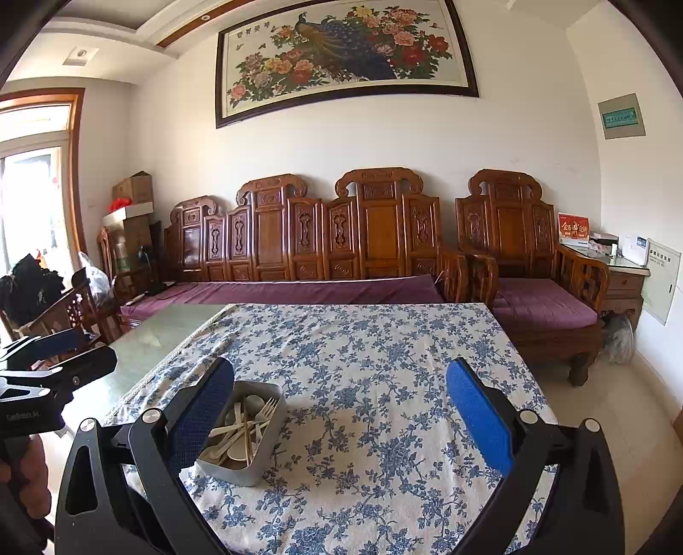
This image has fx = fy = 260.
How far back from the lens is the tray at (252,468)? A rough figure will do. 30 cm
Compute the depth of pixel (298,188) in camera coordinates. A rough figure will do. 156 cm
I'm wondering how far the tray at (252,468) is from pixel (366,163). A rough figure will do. 158 cm
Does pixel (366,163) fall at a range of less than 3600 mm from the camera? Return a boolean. true
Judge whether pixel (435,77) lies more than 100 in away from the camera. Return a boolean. false
